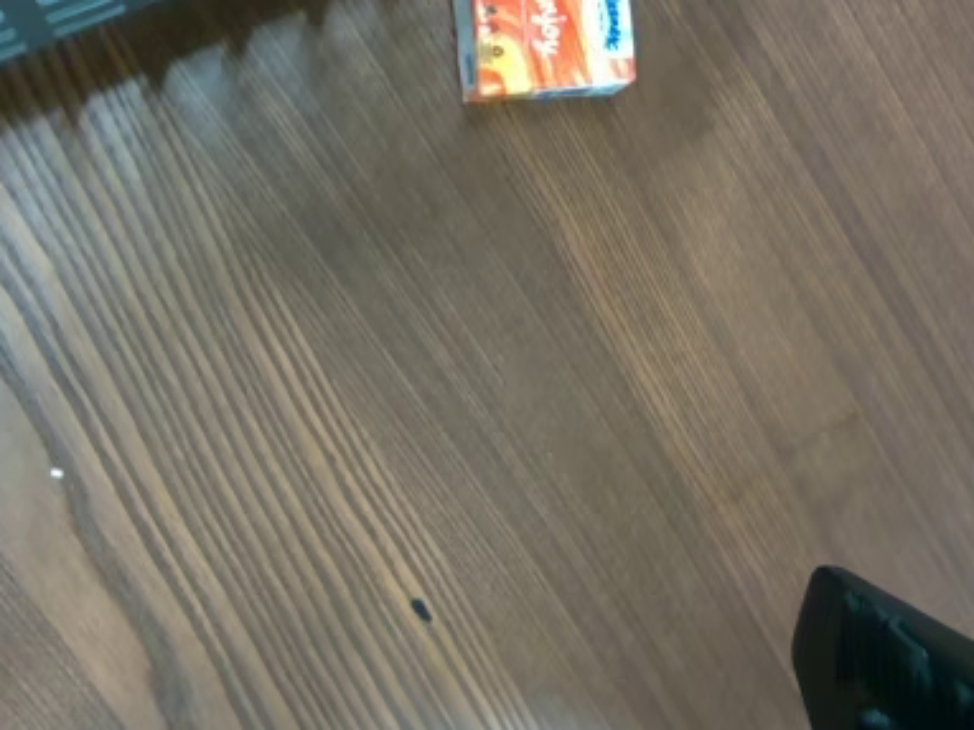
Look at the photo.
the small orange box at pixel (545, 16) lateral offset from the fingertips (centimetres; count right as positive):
+6.7
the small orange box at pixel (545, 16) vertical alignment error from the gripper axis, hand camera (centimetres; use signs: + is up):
+3.5
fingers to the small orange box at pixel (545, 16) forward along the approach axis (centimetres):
29.7
